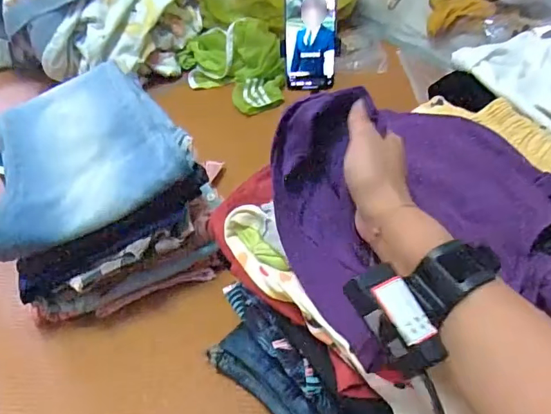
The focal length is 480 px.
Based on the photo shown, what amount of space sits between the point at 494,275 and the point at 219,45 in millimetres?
938

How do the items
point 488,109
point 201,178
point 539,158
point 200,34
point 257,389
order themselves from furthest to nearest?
1. point 200,34
2. point 201,178
3. point 257,389
4. point 488,109
5. point 539,158

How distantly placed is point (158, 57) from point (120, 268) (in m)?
0.612

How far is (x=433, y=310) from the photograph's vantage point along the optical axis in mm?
310

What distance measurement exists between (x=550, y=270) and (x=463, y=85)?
0.241m

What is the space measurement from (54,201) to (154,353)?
9.11 inches

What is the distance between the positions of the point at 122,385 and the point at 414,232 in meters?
0.441

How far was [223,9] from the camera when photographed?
110.6cm

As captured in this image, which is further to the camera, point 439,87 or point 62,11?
point 62,11

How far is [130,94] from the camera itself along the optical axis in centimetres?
68.1

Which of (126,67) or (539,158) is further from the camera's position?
(126,67)

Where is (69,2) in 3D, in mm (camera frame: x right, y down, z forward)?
(-399, -395, 922)

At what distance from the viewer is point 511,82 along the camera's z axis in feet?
1.649

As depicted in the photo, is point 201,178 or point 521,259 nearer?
point 521,259

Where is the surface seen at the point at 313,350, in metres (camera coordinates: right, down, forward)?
(0.035, 0.132, 0.438)

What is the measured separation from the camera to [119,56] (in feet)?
3.205

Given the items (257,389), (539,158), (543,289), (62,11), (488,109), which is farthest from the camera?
(62,11)

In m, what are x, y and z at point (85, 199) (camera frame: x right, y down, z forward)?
(-0.233, -0.009, 0.581)

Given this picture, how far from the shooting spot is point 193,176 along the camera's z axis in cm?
60.7

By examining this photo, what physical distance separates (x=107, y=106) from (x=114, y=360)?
13.81 inches

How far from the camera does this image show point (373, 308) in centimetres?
30.3

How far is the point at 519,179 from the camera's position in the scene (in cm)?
40.0

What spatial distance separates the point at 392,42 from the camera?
115.8 centimetres
